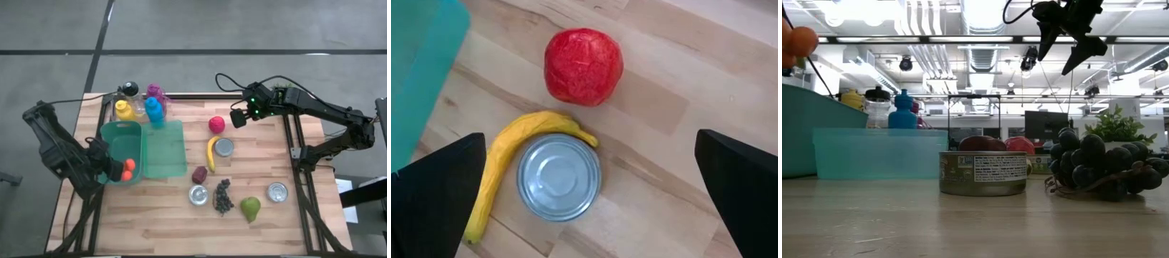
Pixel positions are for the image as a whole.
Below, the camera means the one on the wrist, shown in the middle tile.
Planning a pinch grasp on the red apple at (x=583, y=67): how wide is it? (Unit: cm)
7.4 centimeters

Quick one: the red apple at (x=583, y=67) or the banana at (x=504, y=164), which is farther out from the camera?
The banana

Tell me the distance from the viewpoint to the can at (x=558, y=176). (Unit: cm)
31.1 centimeters

